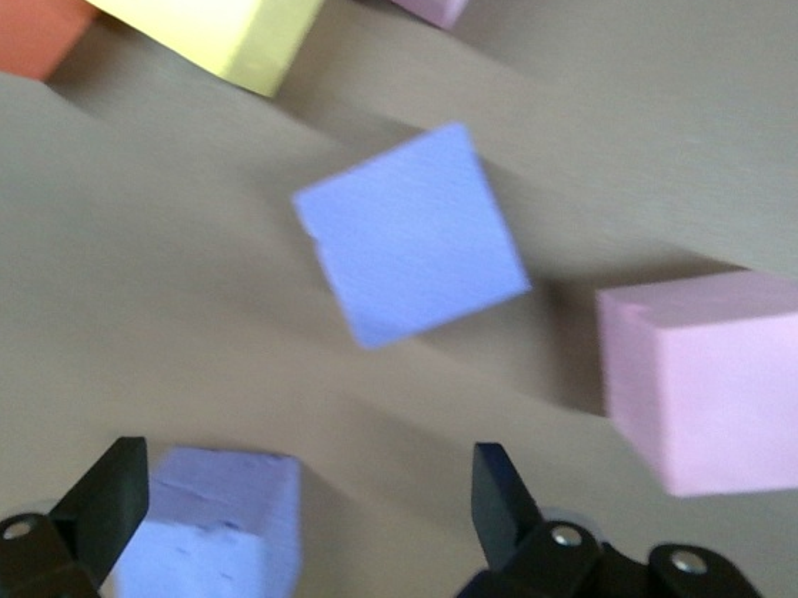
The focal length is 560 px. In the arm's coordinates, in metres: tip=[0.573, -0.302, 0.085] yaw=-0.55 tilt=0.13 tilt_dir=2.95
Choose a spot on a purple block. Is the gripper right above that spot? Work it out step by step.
Purple block: at (720, 391)
Spot straight below the gripper: (347, 370)
Error right in the image ≈ 0.128 m
Error up in the image ≈ 0.017 m, after correcting for the viewing angle (in raw pixels, the point is below the landing spot)
Image right, in the arm's axes = (cos(yaw), sin(yaw)) = (cos(-0.55), sin(-0.55)) = (0.853, -0.523)
Image up, in the arm's axes = (-sin(yaw), cos(yaw)) = (0.523, 0.853)
Move = error right × image right + error up × image up = 0.128 × (0.853, -0.523) + 0.017 × (0.523, 0.853) = (0.118, -0.052) m
Target = tip + move = (0.573, -0.302) + (0.118, -0.052) = (0.691, -0.354) m
Length of the move = √(0.118² + (-0.052)²) = 0.129 m
Lined up (within 0.02 m)? 0.129 ≥ 0.02, so no
